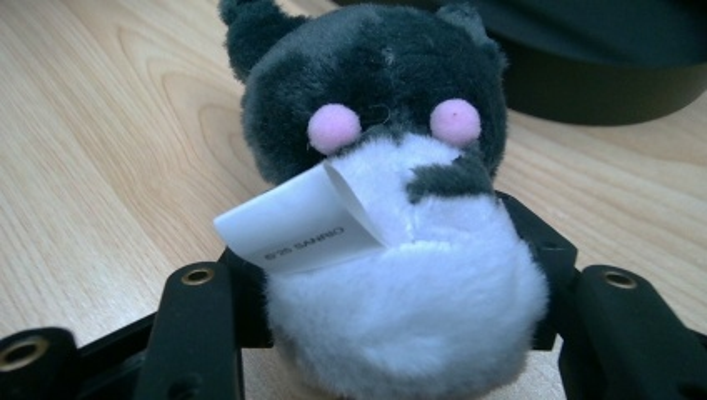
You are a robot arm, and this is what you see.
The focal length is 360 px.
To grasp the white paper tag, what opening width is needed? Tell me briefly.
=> It measures about 1.6cm.
